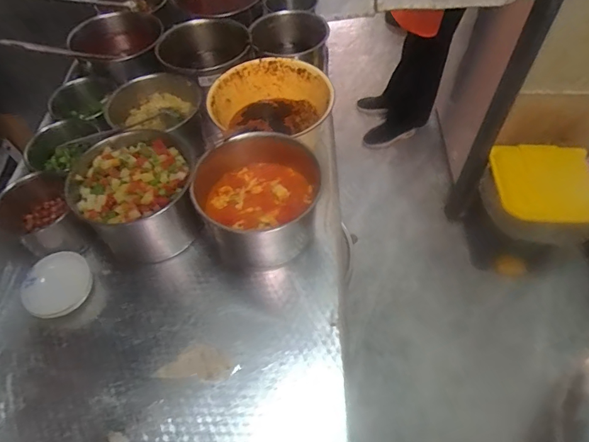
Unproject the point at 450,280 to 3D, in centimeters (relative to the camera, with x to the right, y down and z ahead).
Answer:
(50.3, 19.1, 135.6)

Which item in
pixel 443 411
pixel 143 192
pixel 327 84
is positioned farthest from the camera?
pixel 443 411

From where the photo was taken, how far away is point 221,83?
67.3 centimetres

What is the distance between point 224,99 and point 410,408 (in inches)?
38.82

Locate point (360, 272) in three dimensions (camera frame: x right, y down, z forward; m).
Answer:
(0.217, 0.171, 1.389)

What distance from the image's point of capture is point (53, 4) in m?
0.77

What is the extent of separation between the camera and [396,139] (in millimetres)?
1631

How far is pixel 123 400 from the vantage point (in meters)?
0.50

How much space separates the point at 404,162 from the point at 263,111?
1002 mm

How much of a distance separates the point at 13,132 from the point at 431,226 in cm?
139.3

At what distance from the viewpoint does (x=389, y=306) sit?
132.5cm

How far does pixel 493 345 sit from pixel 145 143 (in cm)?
113.6

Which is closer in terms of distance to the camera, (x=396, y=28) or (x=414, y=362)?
(x=414, y=362)

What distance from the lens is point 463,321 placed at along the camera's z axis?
1296 mm

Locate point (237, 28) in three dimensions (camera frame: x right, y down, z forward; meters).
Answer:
(-0.101, -0.341, 0.746)

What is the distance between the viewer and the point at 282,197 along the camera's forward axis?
1.960ft

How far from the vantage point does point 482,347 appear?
1253 millimetres

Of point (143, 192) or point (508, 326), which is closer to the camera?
point (143, 192)

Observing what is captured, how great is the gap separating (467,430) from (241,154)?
100.2cm

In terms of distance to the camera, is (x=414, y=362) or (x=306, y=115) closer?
(x=306, y=115)

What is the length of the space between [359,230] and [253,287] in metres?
0.95

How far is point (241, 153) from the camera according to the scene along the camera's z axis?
23.96 inches

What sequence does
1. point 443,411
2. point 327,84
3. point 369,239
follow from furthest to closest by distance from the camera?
1. point 369,239
2. point 443,411
3. point 327,84
